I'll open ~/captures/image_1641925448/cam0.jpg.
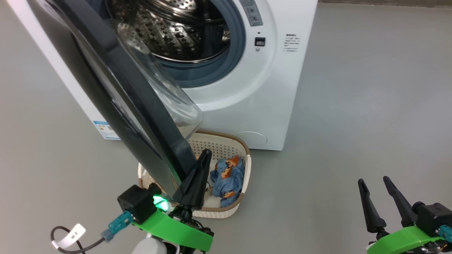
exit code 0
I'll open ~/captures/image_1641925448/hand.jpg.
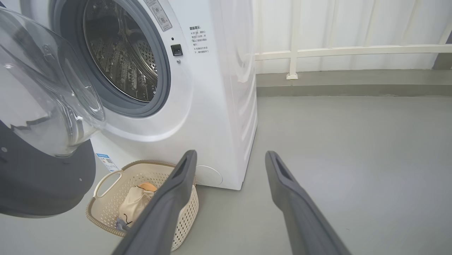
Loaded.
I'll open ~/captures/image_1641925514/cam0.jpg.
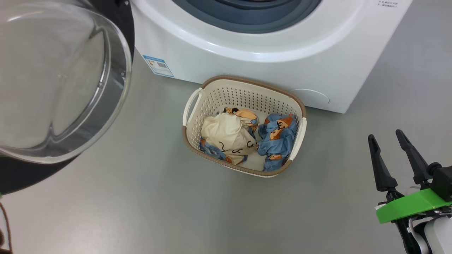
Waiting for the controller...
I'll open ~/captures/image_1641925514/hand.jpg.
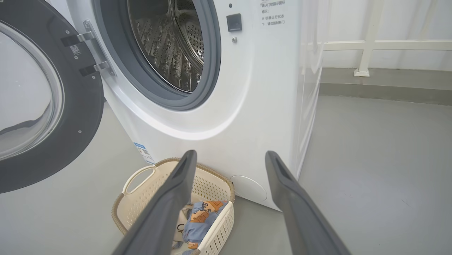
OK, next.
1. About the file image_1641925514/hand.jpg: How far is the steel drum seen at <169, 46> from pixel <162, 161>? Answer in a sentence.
My estimate is 16.6 in.
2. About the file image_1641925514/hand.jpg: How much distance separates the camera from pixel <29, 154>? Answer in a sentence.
The depth is 15.8 in.
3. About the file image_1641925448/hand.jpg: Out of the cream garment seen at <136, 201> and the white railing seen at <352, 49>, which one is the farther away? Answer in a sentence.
The white railing is the more distant one.
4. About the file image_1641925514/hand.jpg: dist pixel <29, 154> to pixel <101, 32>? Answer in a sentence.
They're about 13.5 in apart.
